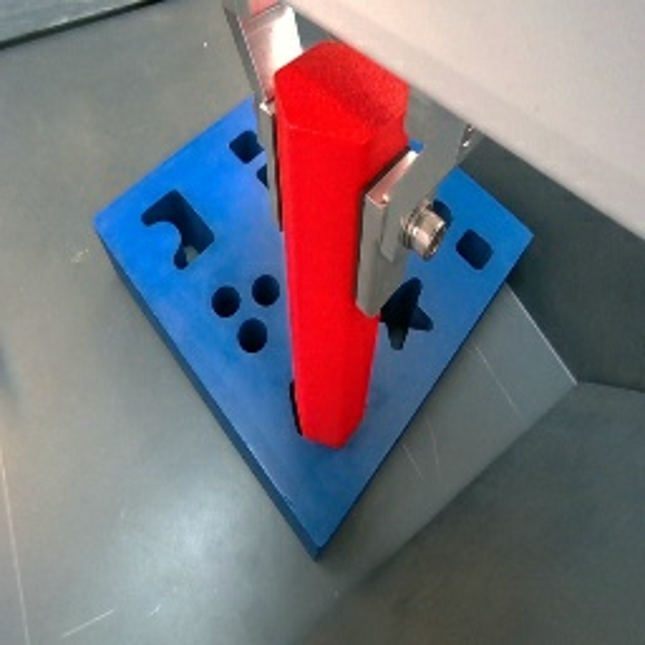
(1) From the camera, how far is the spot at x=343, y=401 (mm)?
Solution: Roughly 188 millimetres
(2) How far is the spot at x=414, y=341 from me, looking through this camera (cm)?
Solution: Roughly 25.2 centimetres
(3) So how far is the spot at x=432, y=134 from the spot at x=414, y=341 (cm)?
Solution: Roughly 16.5 centimetres
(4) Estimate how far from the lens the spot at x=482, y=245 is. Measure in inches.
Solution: Roughly 11.4 inches
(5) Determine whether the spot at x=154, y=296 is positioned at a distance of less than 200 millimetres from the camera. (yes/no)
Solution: No
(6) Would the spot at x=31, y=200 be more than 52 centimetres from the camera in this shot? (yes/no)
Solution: No
